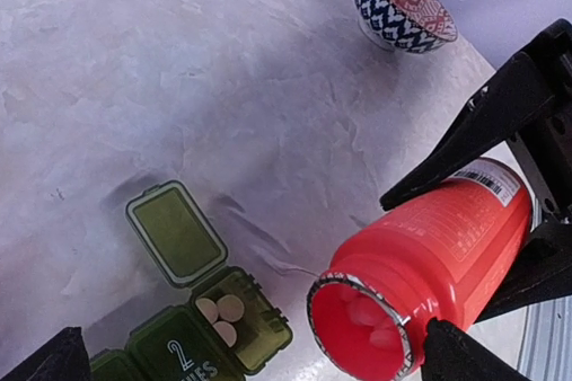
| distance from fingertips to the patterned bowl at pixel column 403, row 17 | 0.288 metres. |
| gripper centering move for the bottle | Right: 0.051 metres, up: 0.015 metres. |
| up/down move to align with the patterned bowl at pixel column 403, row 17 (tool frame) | Up: 0.057 metres. |
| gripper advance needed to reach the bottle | 0.016 metres. |
